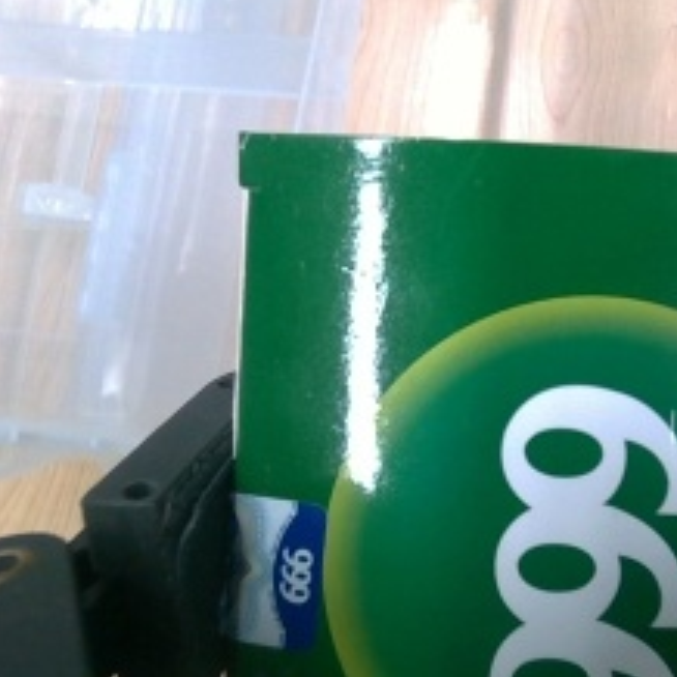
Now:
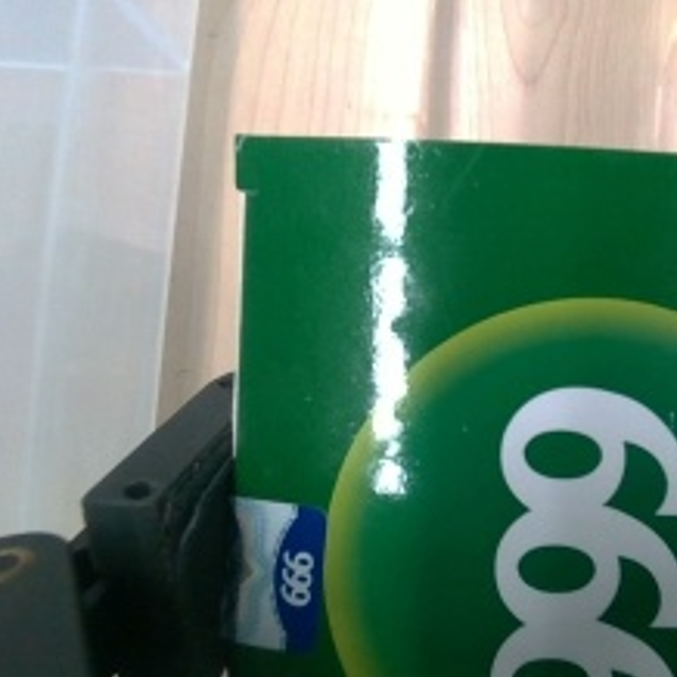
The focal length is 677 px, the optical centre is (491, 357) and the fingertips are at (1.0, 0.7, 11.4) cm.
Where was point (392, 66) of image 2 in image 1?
[456, 107]
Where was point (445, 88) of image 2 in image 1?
[495, 123]
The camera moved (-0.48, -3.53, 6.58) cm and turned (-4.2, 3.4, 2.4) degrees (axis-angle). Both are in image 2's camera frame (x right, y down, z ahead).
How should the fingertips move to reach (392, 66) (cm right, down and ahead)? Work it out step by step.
Match in image 1: (456, 107)
Lens distortion: small
Without the rotation = (456, 107) rotated by (4.2, -3.4, -2.4) degrees = (402, 50)
Shift in y = 50 − 66 = -16 px
Pixels from centre = 50 − 357 = -307 px
Depth = (focal length × move down − pixels from centre × move ahead) / shift = (677 × (-3.53) − (-307) × 6.58) / (-16) = (-2389.81 − (-2020.06)) / (-16) = -369.75 / (-16) = 23.1 cm
Right of the camera = (x − centre x) × depth / focal length = (392 − 491) × 23.1 / 677 = -3.4 cm
Down from the camera = (y − centre y) × depth / focal length = (66 − 357) × 23.1 / 677 = -9.9 cm
From the fingertips = (right, down, depth) − fingertips = (-3.4, -9.9, 23.1) − (1.0, 0.7, 11.4) = (-4.4, -10.6, 11.7) cm
Between the fingers? no
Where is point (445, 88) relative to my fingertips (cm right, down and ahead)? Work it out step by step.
Match in image 1: (495, 123)
Lens distortion: small
Without the rotation = (495, 123) rotated by (4.2, -3.4, -2.4) degrees = (443, 66)
Shift in y = 66 − 88 = -22 px
Pixels from centre = 66 − 357 = -291 px
Depth = (focal length × move down − pixels from centre × move ahead) / shift = (677 × (-3.53) − (-291) × 6.58) / (-22) = (-2389.81 − (-1914.78)) / (-22) = -475.03 / (-22) = 21.6 cm
Right of the camera = (x − centre x) × depth / focal length = (445 − 491) × 21.6 / 677 = -1.5 cm
Down from the camera = (y − centre y) × depth / focal length = (88 − 357) × 21.6 / 677 = -8.6 cm
From the fingertips = (right, down, depth) − fingertips = (-1.5, -8.6, 21.6) − (1.0, 0.7, 11.4) = (-2.5, -9.3, 10.2) cm
Between the fingers? no
